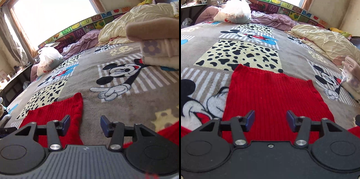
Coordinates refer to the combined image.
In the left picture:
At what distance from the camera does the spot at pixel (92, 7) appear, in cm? 131.5 centimeters.
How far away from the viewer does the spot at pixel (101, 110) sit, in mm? 251 millimeters.
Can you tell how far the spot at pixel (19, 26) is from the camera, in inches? 53.6 inches.
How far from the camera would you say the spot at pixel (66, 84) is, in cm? 50.2 centimeters.
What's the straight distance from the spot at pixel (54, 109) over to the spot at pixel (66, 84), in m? 0.194 meters.
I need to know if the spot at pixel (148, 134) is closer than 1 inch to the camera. Nope.
